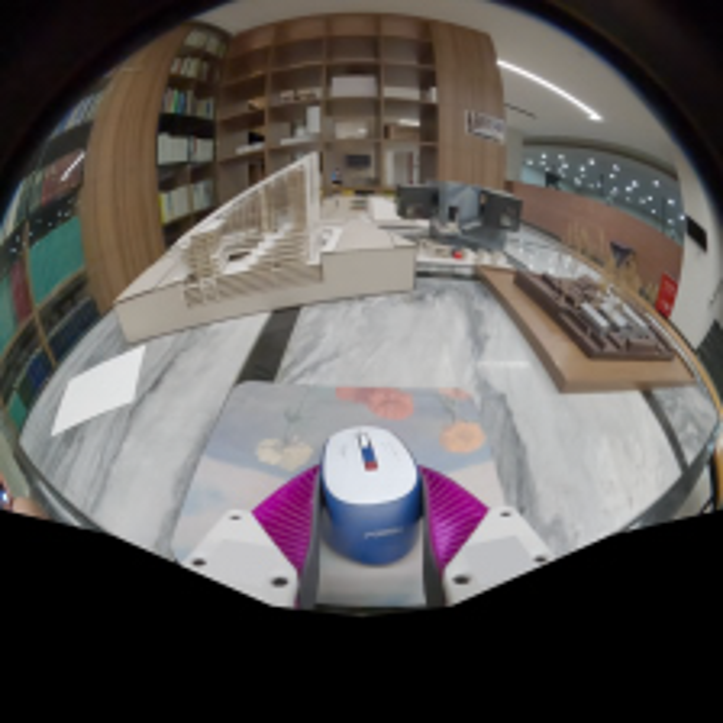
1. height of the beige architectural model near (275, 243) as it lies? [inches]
approx. 8.4 in
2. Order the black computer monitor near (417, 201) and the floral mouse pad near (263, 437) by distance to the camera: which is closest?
the floral mouse pad
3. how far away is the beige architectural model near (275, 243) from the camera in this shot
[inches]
approx. 16.0 in
